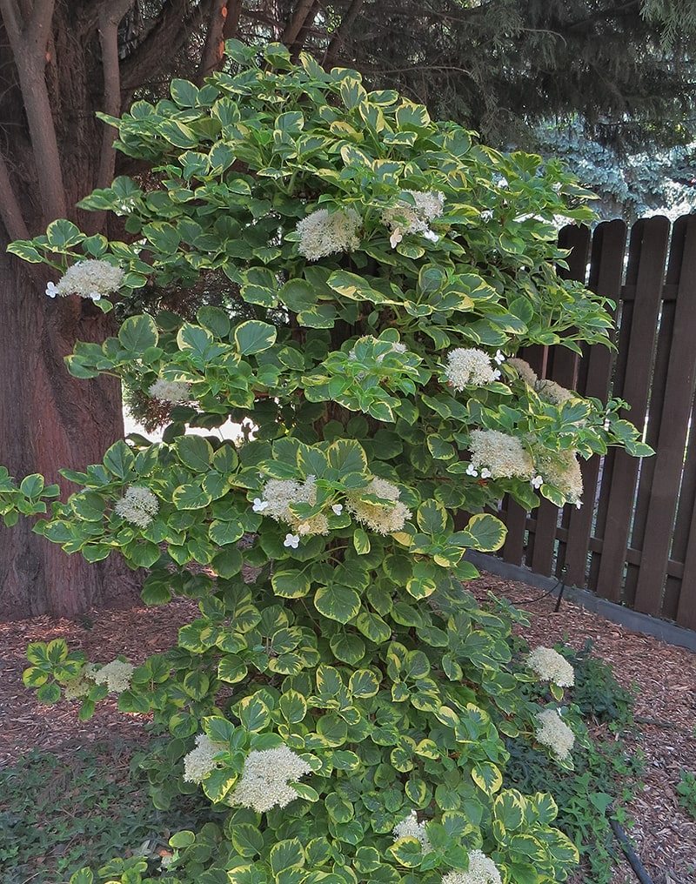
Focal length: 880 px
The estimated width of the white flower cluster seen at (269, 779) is 0.17 metres.
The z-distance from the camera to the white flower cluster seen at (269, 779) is 1.84 metres.
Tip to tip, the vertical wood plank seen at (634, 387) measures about 1.66 metres.
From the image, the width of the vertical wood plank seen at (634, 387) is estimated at 0.14 metres.
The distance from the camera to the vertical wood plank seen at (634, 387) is 3.79 metres.
